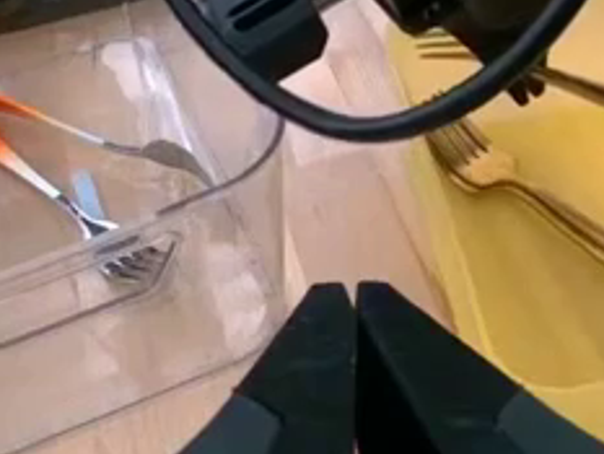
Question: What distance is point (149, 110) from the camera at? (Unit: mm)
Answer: 429 millimeters

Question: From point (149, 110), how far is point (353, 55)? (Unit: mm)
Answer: 111 millimeters

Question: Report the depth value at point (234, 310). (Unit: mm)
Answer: 343 millimeters

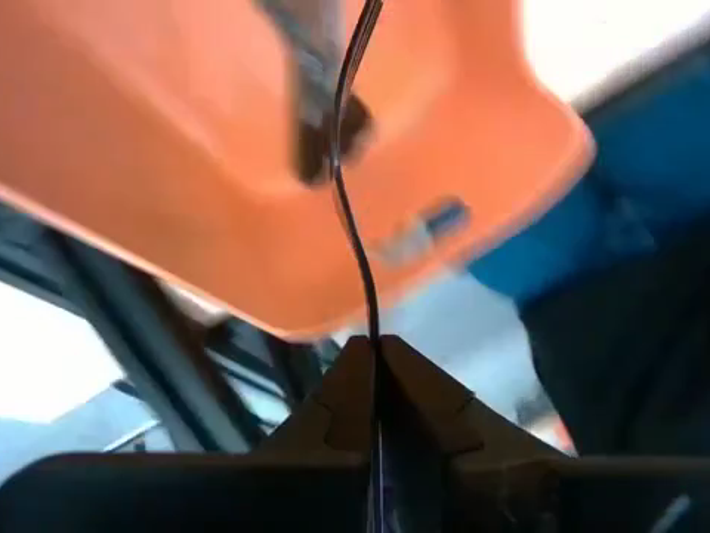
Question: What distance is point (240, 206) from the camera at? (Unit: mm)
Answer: 230 millimeters

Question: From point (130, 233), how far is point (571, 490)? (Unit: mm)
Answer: 137 millimeters

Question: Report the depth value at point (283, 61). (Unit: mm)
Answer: 197 millimeters

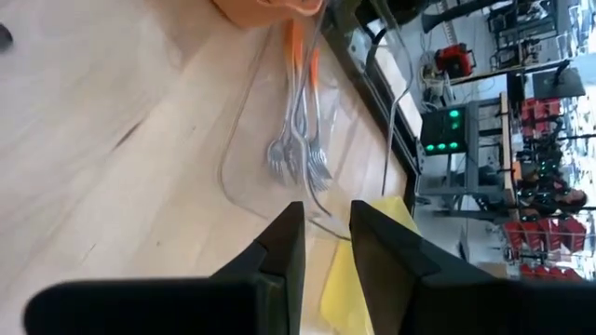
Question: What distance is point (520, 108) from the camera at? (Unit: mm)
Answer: 3416 millimeters

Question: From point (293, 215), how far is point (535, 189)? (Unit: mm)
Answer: 4039 millimeters

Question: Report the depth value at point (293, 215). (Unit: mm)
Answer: 89 millimeters

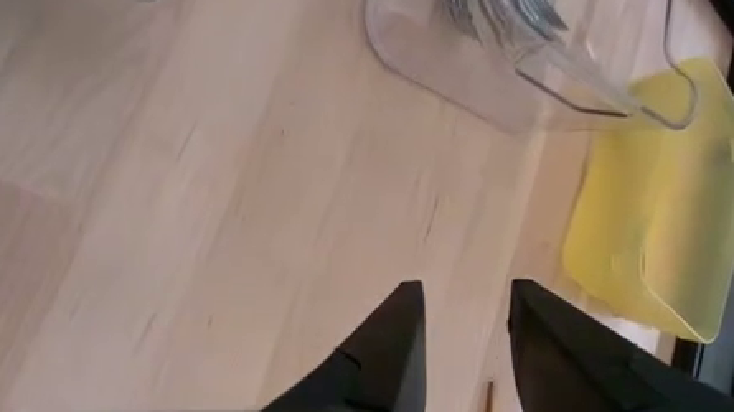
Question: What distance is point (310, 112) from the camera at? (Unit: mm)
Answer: 271 millimeters

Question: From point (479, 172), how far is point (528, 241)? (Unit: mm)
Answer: 65 millimeters

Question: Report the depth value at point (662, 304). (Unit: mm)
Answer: 336 millimeters

